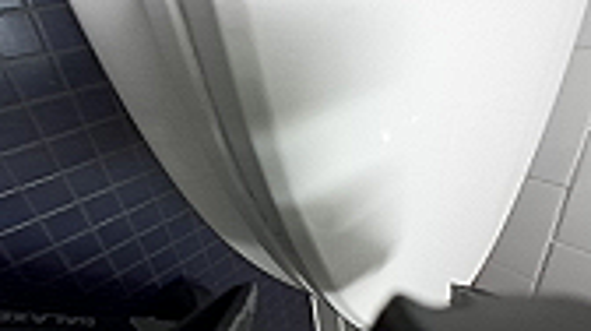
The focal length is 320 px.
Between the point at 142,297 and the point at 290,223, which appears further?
the point at 142,297

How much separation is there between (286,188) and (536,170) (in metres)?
0.43

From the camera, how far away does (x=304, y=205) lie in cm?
11.4

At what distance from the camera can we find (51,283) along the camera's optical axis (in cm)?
49.5

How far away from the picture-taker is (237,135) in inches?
3.88

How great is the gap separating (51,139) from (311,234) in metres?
0.49

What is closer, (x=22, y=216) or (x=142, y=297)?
(x=22, y=216)

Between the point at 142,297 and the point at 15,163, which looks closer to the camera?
the point at 15,163

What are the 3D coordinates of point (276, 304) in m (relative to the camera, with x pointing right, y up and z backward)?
(-0.044, -0.373, -0.906)

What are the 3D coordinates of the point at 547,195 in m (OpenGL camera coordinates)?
(0.326, -0.026, -0.400)

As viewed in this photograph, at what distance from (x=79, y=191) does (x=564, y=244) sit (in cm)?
69.5

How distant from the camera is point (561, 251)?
16.27 inches

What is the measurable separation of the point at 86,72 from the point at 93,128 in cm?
8.3

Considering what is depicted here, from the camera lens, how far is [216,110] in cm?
9.7

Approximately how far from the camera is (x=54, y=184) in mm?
466

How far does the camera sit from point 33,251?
46.9cm

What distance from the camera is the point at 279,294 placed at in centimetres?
90.7

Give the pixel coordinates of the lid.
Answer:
(388,132)
